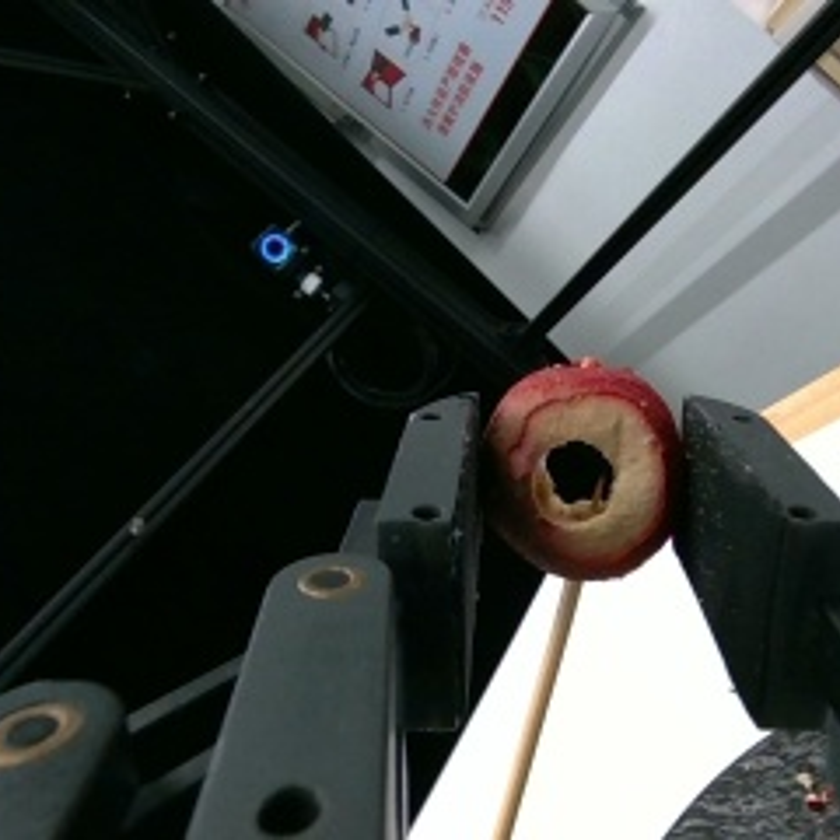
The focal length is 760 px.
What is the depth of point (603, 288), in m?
1.774
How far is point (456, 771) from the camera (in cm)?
54.1
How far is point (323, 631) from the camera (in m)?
0.064
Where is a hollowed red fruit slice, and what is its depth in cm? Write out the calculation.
Pixel: (603, 526)
Edges: (584, 362), (584, 579)
Apparent size = 579 − 362 = 217 px
Real size ≈ 3.1 cm
Depth = focal length × real size ÷ apparent size = 760 × 3.1 ÷ 217 = 10.9 cm
